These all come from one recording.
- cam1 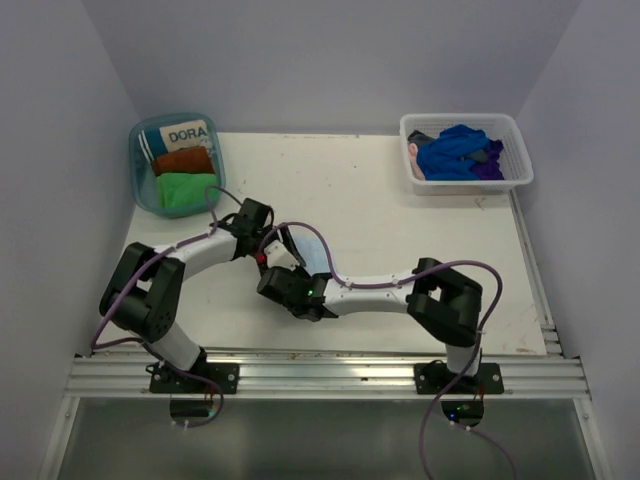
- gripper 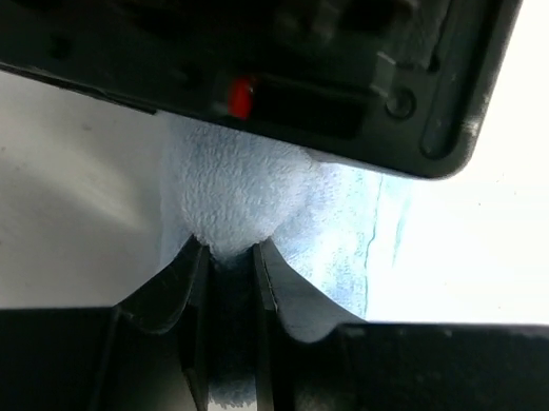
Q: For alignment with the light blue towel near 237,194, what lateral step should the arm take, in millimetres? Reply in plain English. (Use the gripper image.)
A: For the light blue towel near 237,194: 2 mm to the right.
